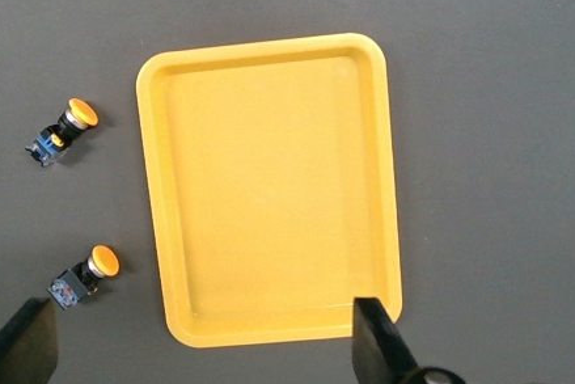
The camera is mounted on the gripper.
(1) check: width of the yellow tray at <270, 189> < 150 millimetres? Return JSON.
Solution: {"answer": false}
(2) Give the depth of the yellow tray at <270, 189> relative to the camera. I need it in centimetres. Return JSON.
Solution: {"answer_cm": 58}
